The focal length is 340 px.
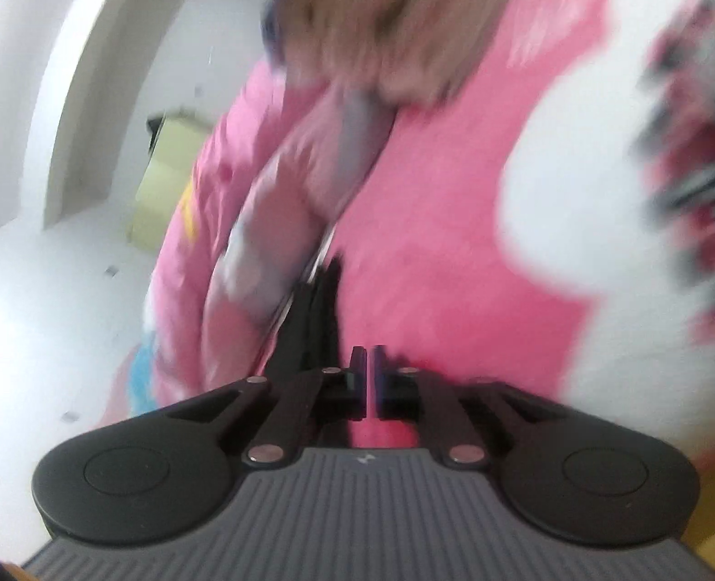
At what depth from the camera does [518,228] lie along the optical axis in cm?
11.4

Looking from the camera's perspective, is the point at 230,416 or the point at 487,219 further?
the point at 487,219

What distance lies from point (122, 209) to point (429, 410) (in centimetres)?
342.0

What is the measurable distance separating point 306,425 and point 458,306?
0.275 ft

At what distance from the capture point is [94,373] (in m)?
1.362

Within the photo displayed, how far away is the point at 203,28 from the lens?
191.5 cm

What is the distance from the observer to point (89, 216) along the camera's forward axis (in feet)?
7.193

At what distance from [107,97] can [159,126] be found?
951 mm

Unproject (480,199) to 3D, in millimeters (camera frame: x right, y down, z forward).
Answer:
(57, -42, 146)

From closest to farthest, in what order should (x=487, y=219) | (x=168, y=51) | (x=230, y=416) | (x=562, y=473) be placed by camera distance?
(x=562, y=473) → (x=230, y=416) → (x=487, y=219) → (x=168, y=51)

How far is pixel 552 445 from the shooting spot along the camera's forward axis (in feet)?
0.182

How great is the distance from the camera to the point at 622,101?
75 millimetres

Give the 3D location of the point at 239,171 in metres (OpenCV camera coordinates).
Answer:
(-0.210, -0.208, 0.551)

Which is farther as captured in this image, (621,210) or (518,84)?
(518,84)

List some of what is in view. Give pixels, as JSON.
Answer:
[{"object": "garment", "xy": [314, 314]}]

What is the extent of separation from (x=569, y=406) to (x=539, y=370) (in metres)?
0.015

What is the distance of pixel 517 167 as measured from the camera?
126 mm

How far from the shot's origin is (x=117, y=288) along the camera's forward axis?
1.911 m
